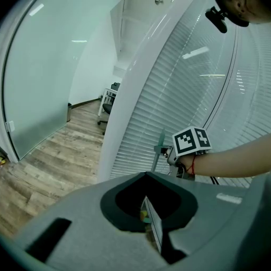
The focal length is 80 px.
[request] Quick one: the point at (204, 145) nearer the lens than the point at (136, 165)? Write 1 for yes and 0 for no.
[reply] 1
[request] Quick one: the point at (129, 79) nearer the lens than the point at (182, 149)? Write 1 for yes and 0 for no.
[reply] 0
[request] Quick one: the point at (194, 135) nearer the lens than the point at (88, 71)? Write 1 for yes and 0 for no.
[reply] 1
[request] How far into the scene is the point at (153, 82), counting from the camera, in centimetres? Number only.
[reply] 25.0
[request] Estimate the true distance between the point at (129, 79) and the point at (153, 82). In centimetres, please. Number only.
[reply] 9.0
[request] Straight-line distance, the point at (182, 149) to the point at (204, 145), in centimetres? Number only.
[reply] 5.5
